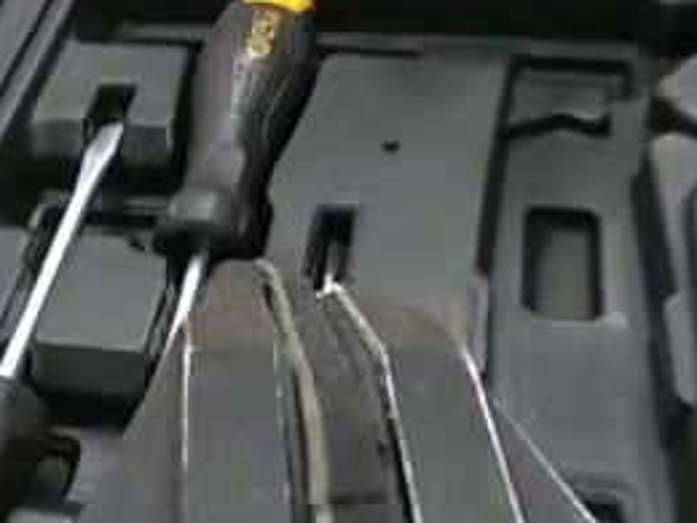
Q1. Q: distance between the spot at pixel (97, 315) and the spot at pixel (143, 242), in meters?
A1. About 0.033 m

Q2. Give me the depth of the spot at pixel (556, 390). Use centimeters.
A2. About 18.6 cm

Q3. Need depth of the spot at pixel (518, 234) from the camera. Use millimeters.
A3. About 213 mm

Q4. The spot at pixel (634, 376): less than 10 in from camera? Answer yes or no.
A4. Yes

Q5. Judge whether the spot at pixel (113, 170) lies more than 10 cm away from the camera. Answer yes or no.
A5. Yes

